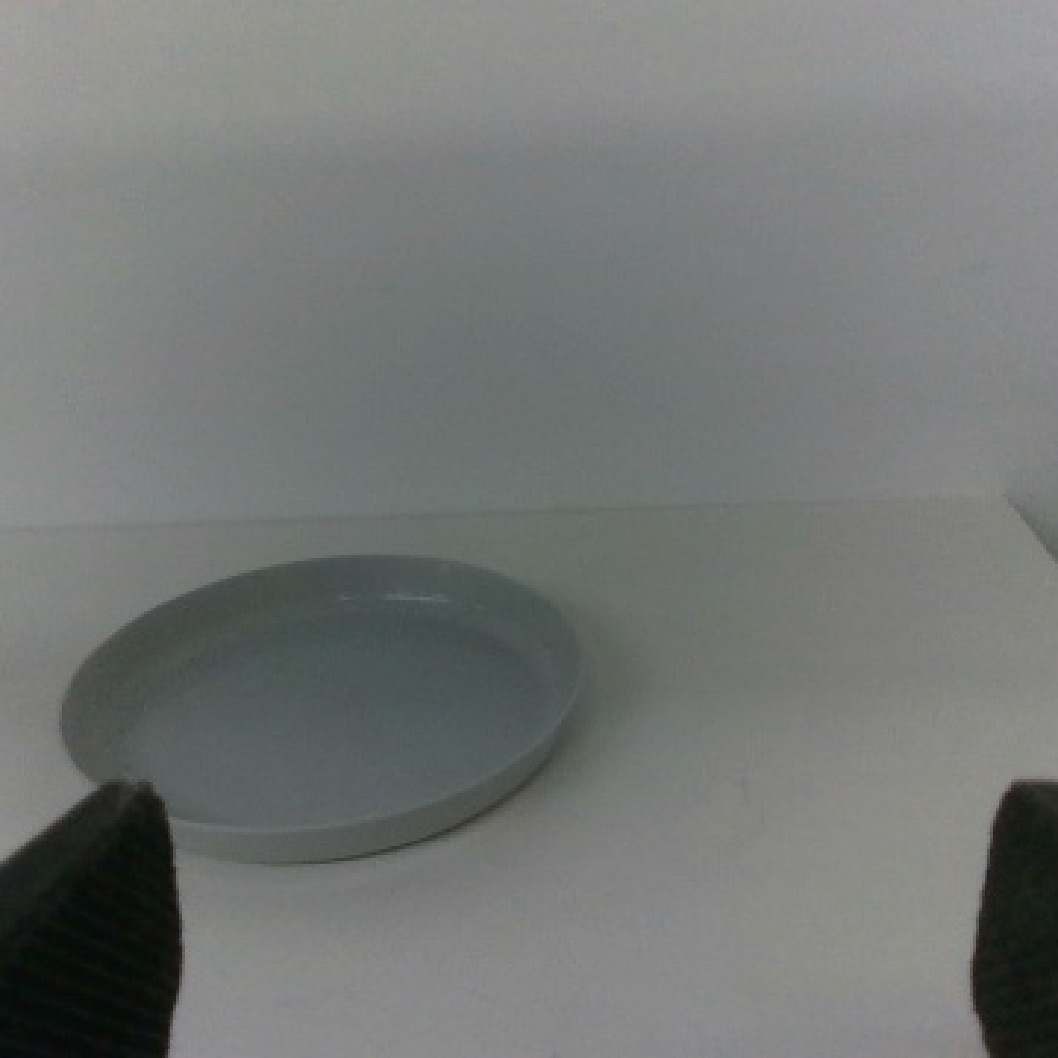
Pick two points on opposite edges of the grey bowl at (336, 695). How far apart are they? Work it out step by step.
Real size ~ 18.2 cm
Edge pixels: (67, 746), (579, 673)
Size in the image = sqrt((579 - 67)**2 + (746 - 673)**2) = 517 px
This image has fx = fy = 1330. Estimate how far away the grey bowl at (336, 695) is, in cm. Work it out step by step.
Depth = focal length * real size / size in the image = 1330 * 18.2 / 517 = 46.8 cm
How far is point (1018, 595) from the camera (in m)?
0.567
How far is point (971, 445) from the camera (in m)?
0.644
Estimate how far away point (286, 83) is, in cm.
58.2
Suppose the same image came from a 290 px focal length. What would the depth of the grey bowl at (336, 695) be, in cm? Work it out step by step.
Depth = focal length * real size / size in the image = 290 * 18.2 / 517 = 10.2 cm
